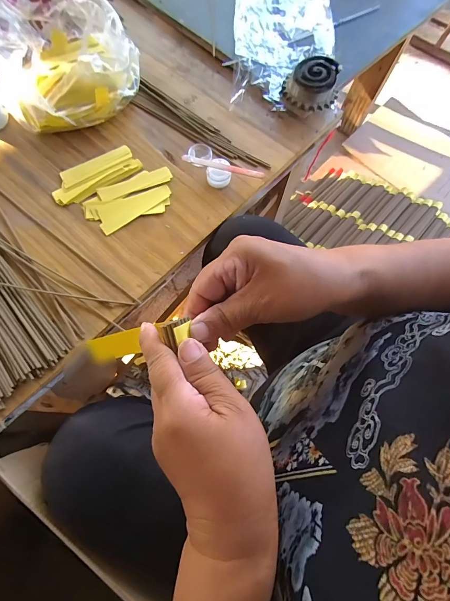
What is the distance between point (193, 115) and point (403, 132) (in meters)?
0.88

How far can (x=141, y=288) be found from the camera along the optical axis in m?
0.40

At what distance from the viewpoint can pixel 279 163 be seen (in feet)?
1.57

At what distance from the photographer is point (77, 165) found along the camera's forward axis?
452mm

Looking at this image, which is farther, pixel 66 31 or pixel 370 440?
pixel 66 31

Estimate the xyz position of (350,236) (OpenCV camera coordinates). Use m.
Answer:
(0.327, -0.166, 0.802)

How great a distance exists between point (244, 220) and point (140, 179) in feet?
0.58

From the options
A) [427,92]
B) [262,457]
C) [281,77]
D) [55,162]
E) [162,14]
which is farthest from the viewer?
[427,92]

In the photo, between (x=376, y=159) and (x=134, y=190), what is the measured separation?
2.927 feet

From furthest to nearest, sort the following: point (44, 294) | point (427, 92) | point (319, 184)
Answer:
1. point (427, 92)
2. point (319, 184)
3. point (44, 294)

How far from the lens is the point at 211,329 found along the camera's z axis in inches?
7.67

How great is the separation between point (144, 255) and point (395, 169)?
3.120 ft

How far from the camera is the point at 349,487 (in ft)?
0.52

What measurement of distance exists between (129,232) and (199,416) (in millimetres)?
339

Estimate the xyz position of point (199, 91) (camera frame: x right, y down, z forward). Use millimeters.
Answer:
(-46, -359, 520)

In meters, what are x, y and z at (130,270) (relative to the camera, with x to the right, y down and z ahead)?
(-0.133, -0.040, 0.407)

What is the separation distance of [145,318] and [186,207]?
0.45 metres

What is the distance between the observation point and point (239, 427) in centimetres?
16.0

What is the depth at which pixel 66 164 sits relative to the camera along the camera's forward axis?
460 mm

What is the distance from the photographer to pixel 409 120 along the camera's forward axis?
104.4cm

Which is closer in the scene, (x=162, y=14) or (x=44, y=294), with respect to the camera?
(x=44, y=294)

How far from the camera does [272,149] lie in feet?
1.60

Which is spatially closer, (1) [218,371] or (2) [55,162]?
(1) [218,371]
